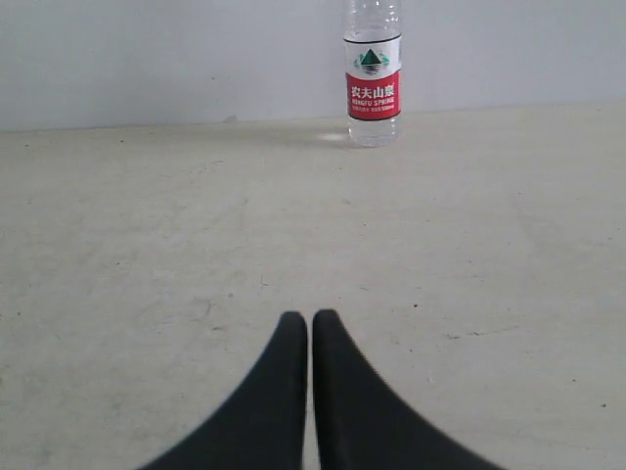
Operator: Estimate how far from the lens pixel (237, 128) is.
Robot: approx. 0.679 m
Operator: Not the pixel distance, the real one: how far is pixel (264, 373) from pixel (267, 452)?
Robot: approx. 0.024 m
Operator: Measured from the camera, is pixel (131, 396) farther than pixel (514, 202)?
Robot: nope
